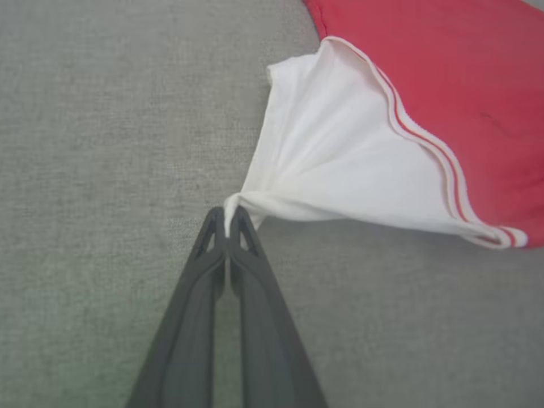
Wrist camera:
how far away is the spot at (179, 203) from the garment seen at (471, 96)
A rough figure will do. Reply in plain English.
The straight-line distance between the garment seen at (471, 96) and the spot at (179, 203) is 9 inches.

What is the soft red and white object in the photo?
It is a piece of fabric, possibly a garment.

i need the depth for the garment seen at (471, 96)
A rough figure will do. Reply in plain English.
From where the picture was taken, the garment seen at (471, 96) is about 8 inches away.

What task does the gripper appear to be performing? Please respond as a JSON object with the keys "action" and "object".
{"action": "grasping", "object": "red and white cloth"}

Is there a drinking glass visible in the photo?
No, there is no drinking glass visible in the photo.

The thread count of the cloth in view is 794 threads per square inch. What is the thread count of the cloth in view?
794 threads per square inch

